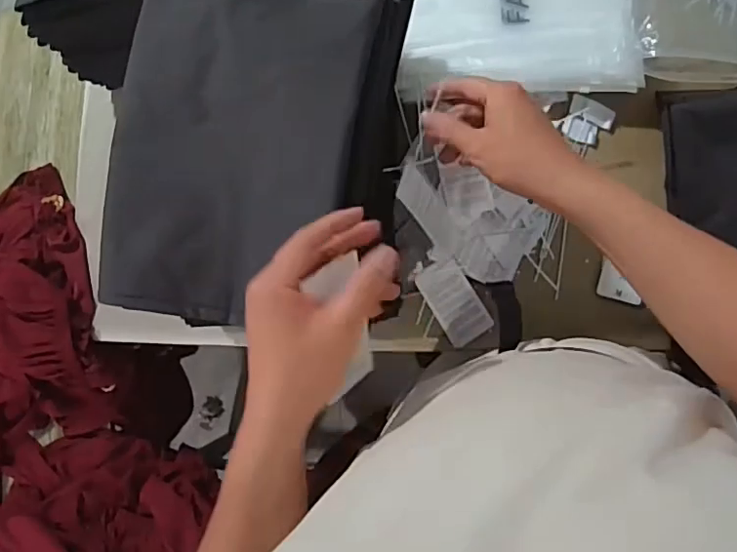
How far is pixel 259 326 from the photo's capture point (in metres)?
0.382

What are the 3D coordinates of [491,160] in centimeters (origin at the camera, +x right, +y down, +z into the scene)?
(9.1, -8.7, 44.3)

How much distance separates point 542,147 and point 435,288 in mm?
298

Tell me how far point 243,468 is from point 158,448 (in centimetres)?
66.9

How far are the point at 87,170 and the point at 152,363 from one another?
34.8 cm

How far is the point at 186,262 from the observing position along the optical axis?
0.551 m

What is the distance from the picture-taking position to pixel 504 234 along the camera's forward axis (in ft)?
2.263

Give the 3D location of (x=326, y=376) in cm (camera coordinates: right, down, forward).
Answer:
(-2.7, 6.2, 37.5)

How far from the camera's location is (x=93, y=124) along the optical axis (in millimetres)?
872

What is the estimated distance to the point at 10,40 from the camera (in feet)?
3.403

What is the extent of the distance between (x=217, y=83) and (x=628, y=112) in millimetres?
480

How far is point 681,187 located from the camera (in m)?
0.617

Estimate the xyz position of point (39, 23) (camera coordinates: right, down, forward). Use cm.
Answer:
(-45.1, -34.3, 67.9)

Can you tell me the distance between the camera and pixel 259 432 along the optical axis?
14.88 inches

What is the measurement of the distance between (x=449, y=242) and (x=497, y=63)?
22.2 cm

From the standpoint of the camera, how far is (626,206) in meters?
0.406

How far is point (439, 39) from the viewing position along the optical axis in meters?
0.717
